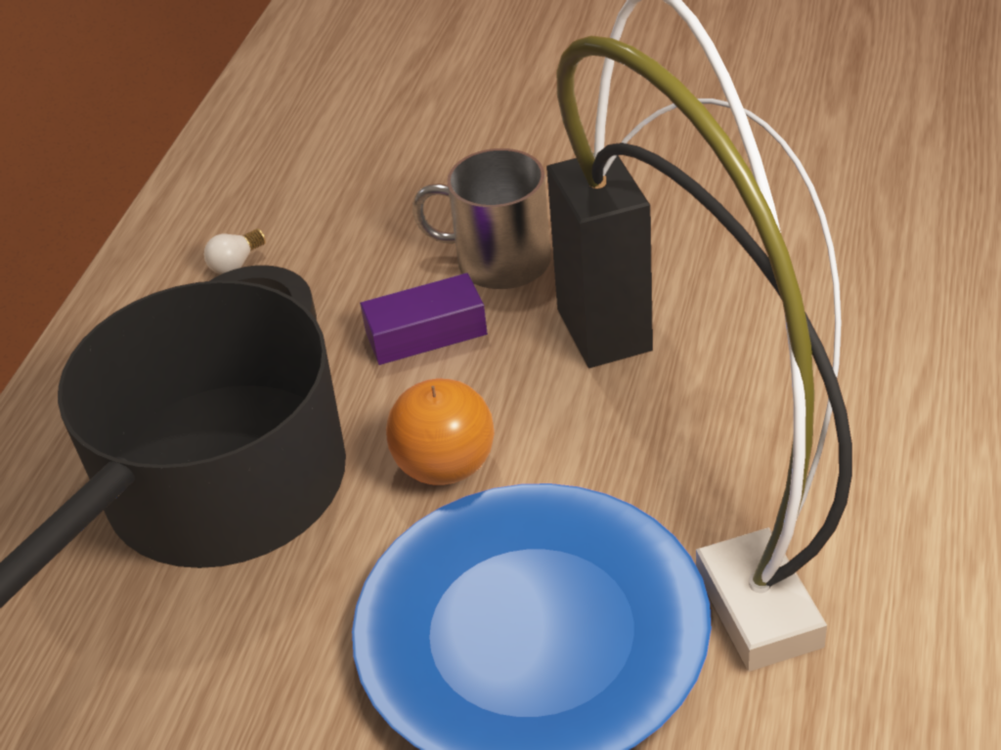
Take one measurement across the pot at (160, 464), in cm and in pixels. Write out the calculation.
True size ≈ 21.3 cm
Endpoints: (130, 303), (179, 566)
Apparent size = √((179 − 130)² + (566 − 303)²) = 268 px
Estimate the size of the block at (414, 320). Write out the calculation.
True size ≈ 10.0 cm
Endpoints: (367, 334), (482, 302)
Apparent size = √((482 − 367)² + (334 − 302)²) = 119 px
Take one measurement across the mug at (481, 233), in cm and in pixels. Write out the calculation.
True size ≈ 11.9 cm
Endpoints: (475, 153), (486, 287)
Apparent size = √((486 − 475)² + (287 − 153)²) = 134 px
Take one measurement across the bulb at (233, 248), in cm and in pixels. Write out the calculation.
True size ≈ 5.8 cm
Endpoints: (205, 259), (264, 238)
Apparent size = √((264 − 205)² + (259 − 238)²) = 63 px
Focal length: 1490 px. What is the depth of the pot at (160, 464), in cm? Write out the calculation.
Distance = focal length × true size ÷ apparent size = 1490 × 21.3 ÷ 268 = 118.4 cm
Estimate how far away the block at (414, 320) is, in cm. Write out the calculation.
Distance = focal length × true size ÷ apparent size = 1490 × 10.0 ÷ 119 = 125.2 cm
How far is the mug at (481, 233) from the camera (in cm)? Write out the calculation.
Distance = focal length × true size ÷ apparent size = 1490 × 11.9 ÷ 134 = 132.3 cm
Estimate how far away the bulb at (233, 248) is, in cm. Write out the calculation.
Distance = focal length × true size ÷ apparent size = 1490 × 5.8 ÷ 63 = 137.2 cm
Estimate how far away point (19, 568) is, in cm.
95.7
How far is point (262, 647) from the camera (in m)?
1.06
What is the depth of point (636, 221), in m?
1.14
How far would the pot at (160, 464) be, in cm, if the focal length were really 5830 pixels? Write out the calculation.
Distance = focal length × true size ÷ apparent size = 5830 × 21.3 ÷ 268 = 463.4 cm
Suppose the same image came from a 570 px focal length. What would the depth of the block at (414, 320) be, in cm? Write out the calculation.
Distance = focal length × true size ÷ apparent size = 570 × 10.0 ÷ 119 = 47.9 cm
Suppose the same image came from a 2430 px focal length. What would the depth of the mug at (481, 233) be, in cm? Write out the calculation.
Distance = focal length × true size ÷ apparent size = 2430 × 11.9 ÷ 134 = 215.8 cm
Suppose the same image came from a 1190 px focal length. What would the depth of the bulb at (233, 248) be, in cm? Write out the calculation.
Distance = focal length × true size ÷ apparent size = 1190 × 5.8 ÷ 63 = 109.6 cm
